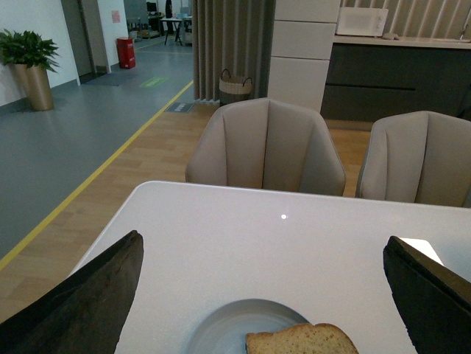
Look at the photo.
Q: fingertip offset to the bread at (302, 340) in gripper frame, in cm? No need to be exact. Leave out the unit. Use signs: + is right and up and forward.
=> +8, -32, +16
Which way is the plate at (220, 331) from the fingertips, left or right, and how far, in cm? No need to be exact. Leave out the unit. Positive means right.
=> -3
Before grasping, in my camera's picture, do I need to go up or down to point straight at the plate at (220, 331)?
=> down
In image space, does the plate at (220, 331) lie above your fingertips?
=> no
